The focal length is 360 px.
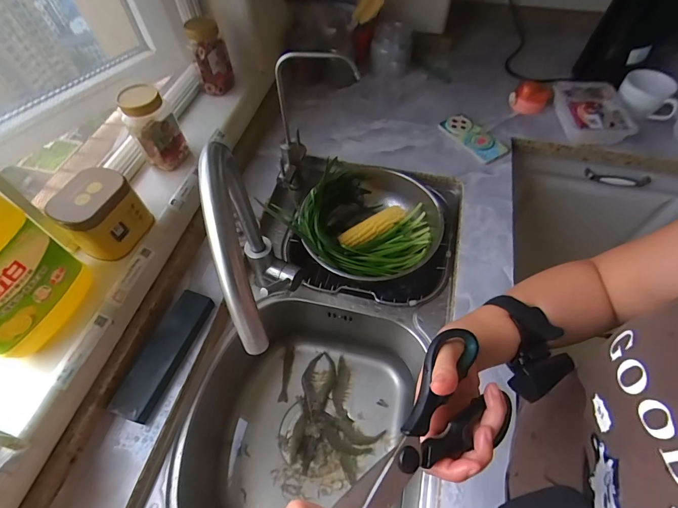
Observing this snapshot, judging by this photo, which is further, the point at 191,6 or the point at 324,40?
the point at 324,40

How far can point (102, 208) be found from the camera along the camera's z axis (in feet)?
1.70

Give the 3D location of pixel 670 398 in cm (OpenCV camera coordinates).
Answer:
(22.5, 9.8, 24.3)

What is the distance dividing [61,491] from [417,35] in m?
1.22

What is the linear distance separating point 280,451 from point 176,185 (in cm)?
54.1

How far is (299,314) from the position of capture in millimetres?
757

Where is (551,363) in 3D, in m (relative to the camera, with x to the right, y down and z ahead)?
(0.224, 0.115, 0.378)

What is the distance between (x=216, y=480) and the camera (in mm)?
633

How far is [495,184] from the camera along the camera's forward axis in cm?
76.2

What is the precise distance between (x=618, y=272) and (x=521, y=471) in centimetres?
24.0

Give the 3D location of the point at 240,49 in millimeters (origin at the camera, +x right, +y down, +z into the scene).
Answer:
(-224, -467, 817)

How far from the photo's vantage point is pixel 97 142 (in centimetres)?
75.9

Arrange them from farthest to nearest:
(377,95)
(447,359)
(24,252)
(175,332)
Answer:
(377,95)
(175,332)
(24,252)
(447,359)

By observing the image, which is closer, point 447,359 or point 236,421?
point 447,359

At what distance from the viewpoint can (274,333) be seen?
76.8 cm

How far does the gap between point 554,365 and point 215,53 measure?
0.82 metres

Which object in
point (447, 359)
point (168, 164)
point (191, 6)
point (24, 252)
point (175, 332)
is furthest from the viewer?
point (191, 6)

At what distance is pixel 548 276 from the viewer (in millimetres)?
409

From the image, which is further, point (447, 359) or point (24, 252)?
point (24, 252)

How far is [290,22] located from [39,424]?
983mm

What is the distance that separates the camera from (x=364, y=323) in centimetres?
73.2

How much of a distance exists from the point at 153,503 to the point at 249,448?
20.6 centimetres

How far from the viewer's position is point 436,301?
2.130ft
